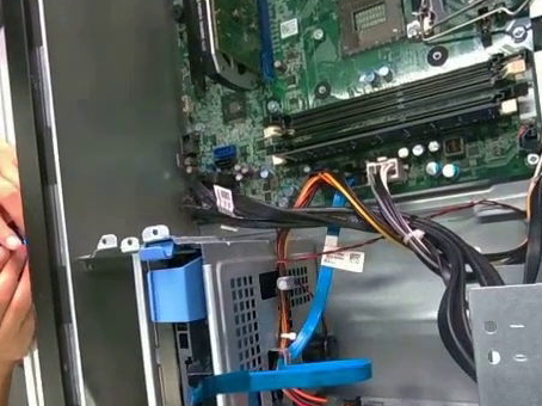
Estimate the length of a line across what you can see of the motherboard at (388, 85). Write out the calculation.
Real size ≈ 25.0 cm
Edges: (183, 85), (531, 85)
Size in the image = 531 - 183 = 348 px
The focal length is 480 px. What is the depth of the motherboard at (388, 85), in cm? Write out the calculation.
Depth = focal length · real size / size in the image = 480 · 25.0 / 348 = 34.5 cm
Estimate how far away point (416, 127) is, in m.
0.28
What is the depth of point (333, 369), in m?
0.19
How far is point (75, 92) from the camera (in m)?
0.28
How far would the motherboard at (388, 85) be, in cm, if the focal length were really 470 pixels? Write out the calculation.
Depth = focal length · real size / size in the image = 470 · 25.0 / 348 = 33.8 cm
